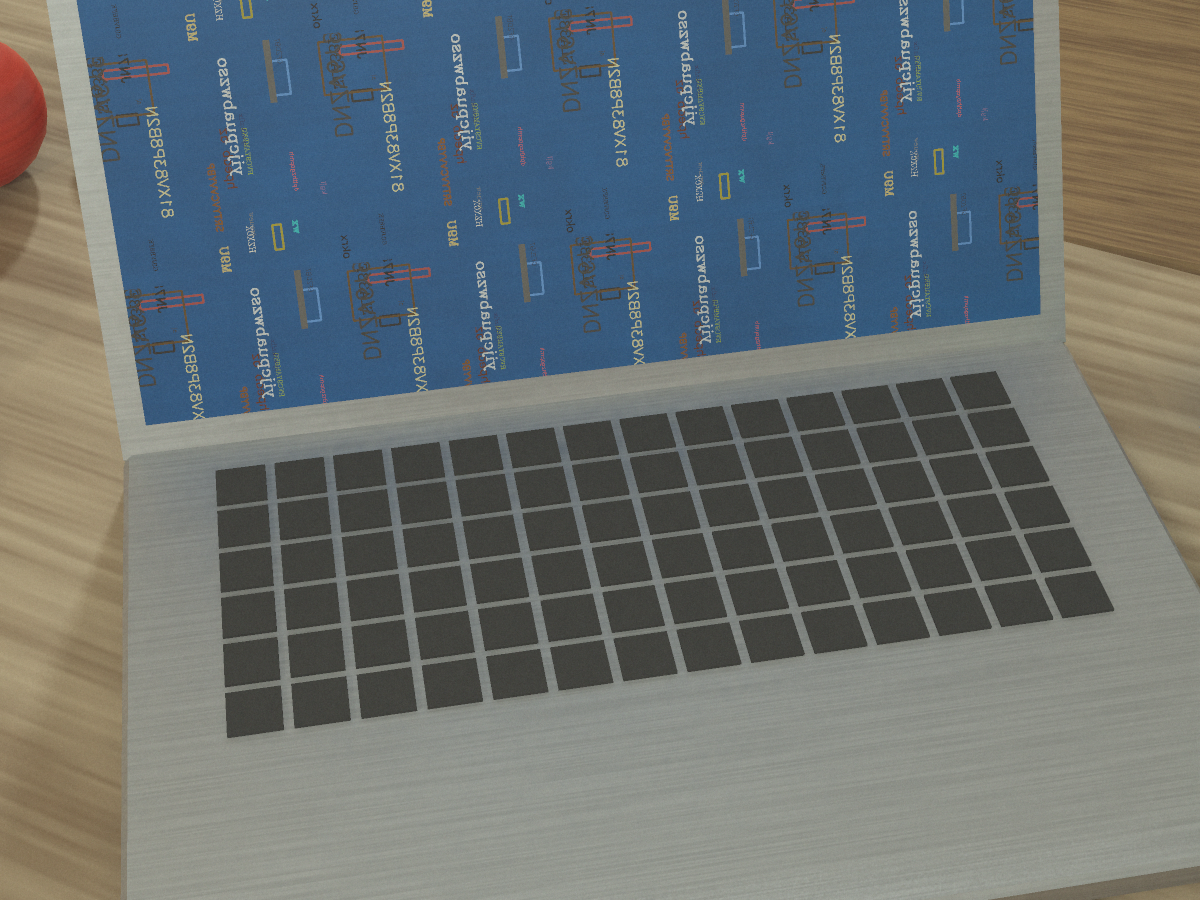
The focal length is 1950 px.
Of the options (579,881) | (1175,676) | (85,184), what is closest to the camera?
(579,881)

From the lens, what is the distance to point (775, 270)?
0.65 metres

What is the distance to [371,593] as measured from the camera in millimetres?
590

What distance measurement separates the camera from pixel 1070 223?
1.34m

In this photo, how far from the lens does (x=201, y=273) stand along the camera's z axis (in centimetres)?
62.5

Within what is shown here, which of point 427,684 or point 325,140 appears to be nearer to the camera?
point 427,684

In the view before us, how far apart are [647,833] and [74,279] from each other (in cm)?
33.5

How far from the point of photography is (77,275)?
0.73 metres

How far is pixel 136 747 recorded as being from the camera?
549mm

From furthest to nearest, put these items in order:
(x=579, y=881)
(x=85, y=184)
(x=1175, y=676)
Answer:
(x=85, y=184), (x=1175, y=676), (x=579, y=881)

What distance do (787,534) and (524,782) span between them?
0.404 feet

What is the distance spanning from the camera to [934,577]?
592 millimetres

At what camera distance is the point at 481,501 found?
61.9 cm

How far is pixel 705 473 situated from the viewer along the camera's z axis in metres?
0.63

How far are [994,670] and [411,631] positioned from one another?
17.2 centimetres

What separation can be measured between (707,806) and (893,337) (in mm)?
204

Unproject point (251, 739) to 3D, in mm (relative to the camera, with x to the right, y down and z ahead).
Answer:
(-99, 82, 551)

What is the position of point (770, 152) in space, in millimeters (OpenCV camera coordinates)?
(56, -98, 642)

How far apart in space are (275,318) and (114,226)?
0.06 meters

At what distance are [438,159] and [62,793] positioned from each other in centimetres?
22.8

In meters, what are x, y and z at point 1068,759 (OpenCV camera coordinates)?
(0.130, 0.086, 0.542)

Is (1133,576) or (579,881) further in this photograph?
(1133,576)
